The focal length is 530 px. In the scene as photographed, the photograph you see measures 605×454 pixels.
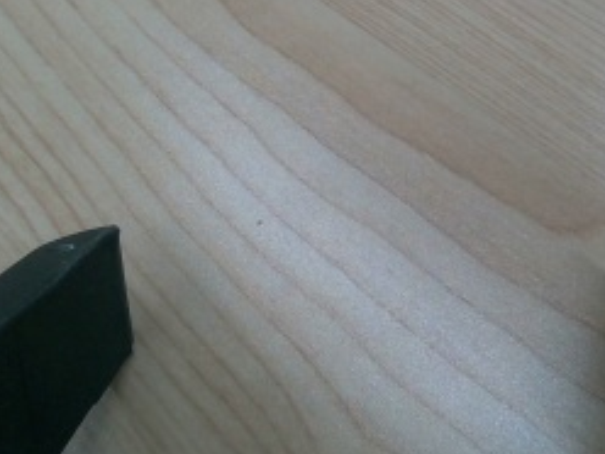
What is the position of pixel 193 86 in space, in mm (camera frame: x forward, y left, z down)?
(150, 30, -39)

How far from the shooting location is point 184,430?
122mm

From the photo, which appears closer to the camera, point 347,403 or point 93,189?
point 347,403

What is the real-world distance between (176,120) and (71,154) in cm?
2.9

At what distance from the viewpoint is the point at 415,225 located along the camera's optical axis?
131mm

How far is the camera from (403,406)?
118 millimetres

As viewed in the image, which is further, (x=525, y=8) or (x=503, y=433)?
(x=525, y=8)

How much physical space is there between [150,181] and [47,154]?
0.099 ft

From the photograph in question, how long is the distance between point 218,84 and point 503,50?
8.1 cm

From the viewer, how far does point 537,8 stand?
0.487 feet

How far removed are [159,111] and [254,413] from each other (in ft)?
0.274

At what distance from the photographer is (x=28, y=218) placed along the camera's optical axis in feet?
0.465

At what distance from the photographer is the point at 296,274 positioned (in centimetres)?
13.0

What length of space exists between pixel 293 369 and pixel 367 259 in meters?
0.031

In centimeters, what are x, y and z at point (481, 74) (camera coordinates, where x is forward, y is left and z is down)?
(14.3, -5.0, -4.2)

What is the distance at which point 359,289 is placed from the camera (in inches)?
5.01

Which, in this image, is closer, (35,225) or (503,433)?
(503,433)

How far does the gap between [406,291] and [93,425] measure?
7.3 centimetres

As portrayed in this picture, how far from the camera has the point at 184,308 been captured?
130 millimetres

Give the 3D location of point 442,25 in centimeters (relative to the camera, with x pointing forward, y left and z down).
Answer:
(14.9, -4.1, -5.8)

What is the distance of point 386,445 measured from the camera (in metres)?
0.117
